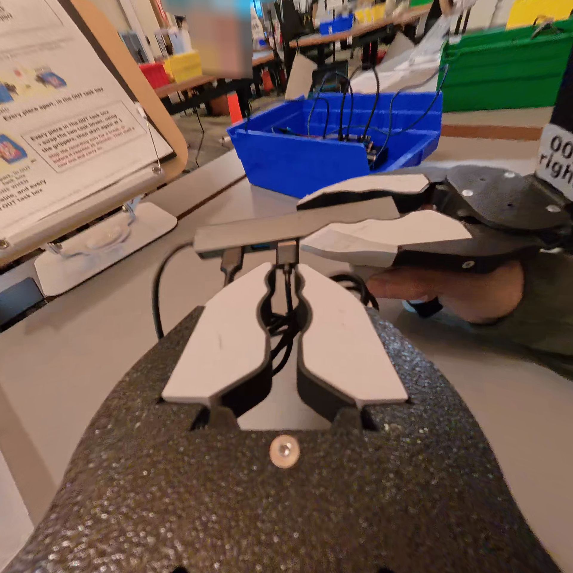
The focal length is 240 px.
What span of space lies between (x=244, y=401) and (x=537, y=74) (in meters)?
0.727

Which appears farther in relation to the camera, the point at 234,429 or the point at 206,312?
the point at 206,312

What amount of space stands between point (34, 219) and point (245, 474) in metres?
0.371

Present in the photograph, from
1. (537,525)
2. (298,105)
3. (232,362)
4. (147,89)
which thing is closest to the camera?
(232,362)

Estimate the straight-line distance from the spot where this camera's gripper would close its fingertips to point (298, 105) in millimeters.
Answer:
521

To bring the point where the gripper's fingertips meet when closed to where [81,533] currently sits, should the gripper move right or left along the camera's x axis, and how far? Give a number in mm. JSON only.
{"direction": "left", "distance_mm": 33}

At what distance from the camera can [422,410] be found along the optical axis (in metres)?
0.060

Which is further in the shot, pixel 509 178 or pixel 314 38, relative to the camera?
pixel 314 38

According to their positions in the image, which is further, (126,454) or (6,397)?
(6,397)

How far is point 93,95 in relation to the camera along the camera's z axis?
1.013 ft

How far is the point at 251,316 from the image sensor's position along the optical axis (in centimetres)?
8.9

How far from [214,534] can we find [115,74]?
1.588 feet

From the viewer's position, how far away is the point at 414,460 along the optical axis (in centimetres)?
4.8

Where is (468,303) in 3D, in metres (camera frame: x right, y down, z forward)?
(0.125, 0.011, 0.165)

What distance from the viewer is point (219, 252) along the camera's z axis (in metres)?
0.167

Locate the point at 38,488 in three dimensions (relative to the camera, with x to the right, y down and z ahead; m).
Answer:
(-0.195, 0.159, 0.189)

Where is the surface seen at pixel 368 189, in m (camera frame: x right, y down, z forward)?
(0.056, -0.066, 0.164)

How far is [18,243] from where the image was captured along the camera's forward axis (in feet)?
0.858

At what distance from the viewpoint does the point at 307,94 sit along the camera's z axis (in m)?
2.932

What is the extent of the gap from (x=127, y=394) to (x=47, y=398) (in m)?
0.280

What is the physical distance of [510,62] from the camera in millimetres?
438

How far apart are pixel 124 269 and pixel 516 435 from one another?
0.477m

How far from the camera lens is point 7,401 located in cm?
24.8

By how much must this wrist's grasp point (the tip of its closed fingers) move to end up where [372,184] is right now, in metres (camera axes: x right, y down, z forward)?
(0.061, -0.061, 0.025)

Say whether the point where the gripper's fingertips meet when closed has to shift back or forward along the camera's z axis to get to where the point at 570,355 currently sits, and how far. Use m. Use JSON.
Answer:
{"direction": "forward", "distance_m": 0.028}

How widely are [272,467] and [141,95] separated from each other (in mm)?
472

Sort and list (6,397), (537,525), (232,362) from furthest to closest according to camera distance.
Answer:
(6,397), (537,525), (232,362)
